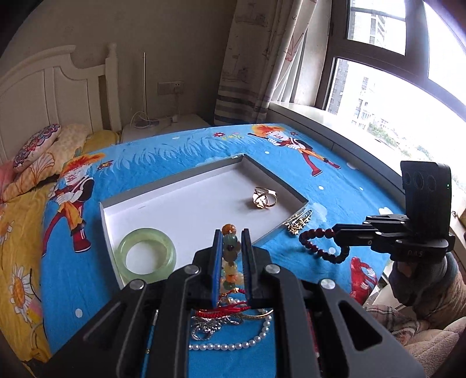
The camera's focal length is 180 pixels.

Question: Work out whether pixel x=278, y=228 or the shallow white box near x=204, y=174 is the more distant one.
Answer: The shallow white box near x=204, y=174.

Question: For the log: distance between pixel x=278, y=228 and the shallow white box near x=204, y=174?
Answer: About 16.9 cm.

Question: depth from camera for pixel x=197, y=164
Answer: About 38.1 cm.

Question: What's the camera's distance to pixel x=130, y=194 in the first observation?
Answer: About 25.2 cm.

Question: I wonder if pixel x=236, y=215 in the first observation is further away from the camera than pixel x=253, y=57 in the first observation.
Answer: No.

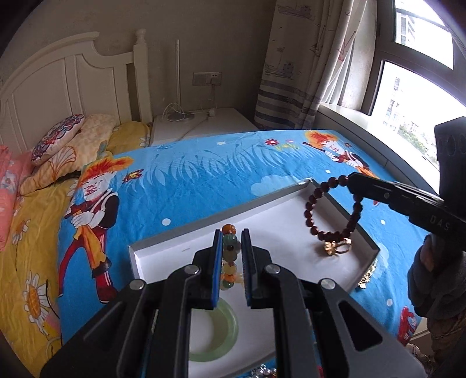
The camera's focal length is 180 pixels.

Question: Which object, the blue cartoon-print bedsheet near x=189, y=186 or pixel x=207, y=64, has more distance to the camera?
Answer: Pixel x=207, y=64.

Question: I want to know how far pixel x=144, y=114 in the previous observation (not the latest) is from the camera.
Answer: About 95.4 cm.

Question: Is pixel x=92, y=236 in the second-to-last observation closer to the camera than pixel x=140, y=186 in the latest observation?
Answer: Yes.

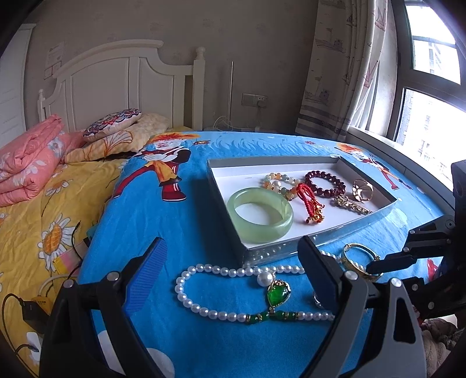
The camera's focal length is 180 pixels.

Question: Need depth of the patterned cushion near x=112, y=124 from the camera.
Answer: About 71.1 cm.

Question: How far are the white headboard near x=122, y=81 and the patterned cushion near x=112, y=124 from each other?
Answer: About 45.0 cm.

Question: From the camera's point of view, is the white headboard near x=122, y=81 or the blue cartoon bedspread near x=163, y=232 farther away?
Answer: The white headboard.

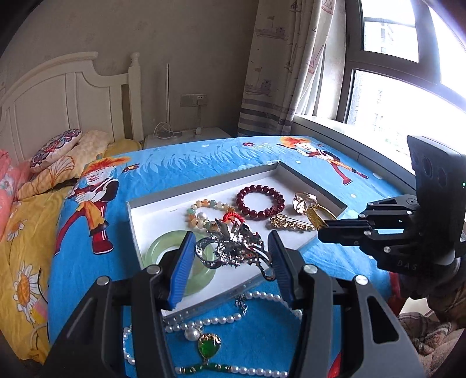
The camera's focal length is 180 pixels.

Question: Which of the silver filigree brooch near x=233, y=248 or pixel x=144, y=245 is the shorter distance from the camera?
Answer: The silver filigree brooch near x=233, y=248.

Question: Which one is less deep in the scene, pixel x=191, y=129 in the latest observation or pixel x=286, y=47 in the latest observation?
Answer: Pixel x=286, y=47 in the latest observation.

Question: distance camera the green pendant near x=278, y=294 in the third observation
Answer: About 13.0 cm.

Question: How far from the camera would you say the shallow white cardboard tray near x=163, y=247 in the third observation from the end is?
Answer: About 20.2 cm.

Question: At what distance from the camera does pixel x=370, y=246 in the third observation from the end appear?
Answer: About 19.7 cm.

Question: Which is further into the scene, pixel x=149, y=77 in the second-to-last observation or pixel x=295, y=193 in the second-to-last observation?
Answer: Pixel x=149, y=77 in the second-to-last observation.

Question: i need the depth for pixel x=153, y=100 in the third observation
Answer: About 99.3 cm.

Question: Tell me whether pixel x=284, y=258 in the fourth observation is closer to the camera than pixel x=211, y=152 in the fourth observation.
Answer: Yes.

